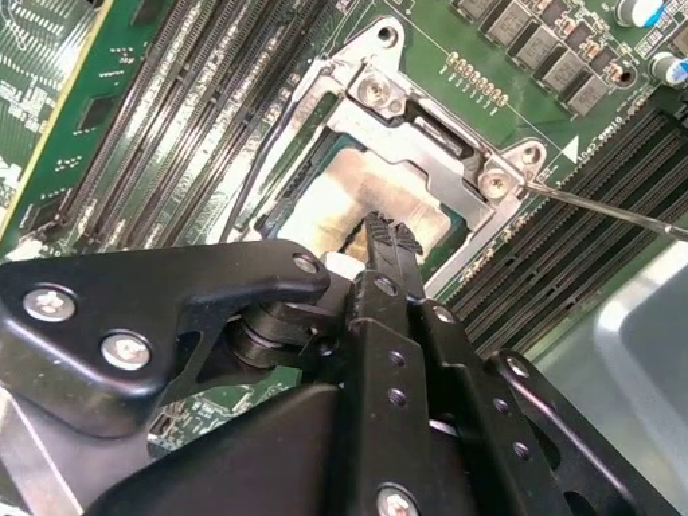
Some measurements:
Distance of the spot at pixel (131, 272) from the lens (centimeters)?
8.3
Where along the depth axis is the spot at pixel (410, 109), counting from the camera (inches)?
6.0
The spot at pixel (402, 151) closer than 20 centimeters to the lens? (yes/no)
yes
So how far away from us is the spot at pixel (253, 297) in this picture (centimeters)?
9.8
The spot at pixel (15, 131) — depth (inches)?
6.1
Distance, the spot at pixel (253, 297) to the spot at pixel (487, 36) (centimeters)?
9.8
